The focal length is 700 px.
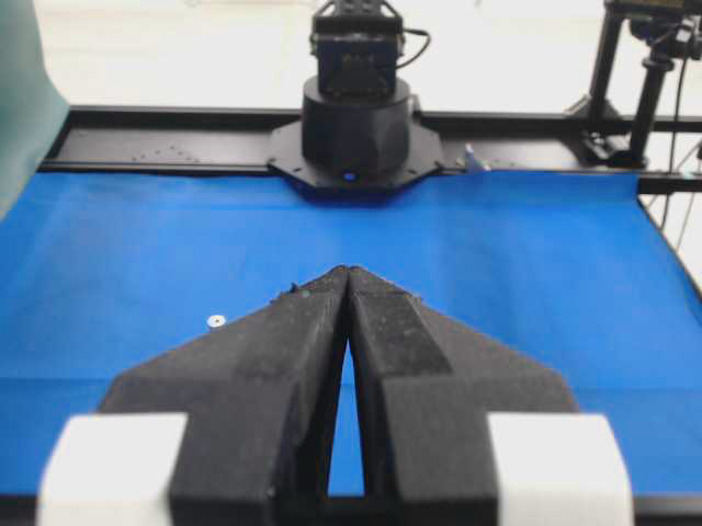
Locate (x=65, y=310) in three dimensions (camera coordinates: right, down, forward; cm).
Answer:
(-22.2, 4.2, 56.5)

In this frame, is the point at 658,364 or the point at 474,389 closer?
the point at 474,389

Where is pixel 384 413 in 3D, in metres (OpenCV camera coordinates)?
(0.004, 0.014, 0.062)

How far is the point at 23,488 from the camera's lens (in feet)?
1.385

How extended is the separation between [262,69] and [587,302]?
99.43 inches

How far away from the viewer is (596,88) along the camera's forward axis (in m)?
0.860

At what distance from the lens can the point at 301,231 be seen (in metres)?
0.671

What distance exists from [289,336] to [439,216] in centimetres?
62.8

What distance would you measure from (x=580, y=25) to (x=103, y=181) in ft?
10.776

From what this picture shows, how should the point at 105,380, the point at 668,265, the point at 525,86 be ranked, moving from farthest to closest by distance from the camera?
the point at 525,86 → the point at 668,265 → the point at 105,380

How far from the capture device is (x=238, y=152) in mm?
799

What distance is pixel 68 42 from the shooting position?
3064mm

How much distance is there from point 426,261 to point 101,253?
11.60 inches

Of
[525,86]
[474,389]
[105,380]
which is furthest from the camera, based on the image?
[525,86]

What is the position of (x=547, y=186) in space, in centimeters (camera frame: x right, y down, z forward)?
(22.2, -7.6, 74.1)

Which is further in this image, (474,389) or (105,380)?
(105,380)

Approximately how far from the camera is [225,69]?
9.607 feet

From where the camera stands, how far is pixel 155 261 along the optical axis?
626 millimetres

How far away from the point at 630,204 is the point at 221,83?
228.9 cm

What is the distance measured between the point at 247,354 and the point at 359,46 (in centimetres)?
63.0

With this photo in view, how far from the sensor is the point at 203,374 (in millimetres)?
67

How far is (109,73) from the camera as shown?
282.2cm

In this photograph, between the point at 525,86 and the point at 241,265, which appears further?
the point at 525,86
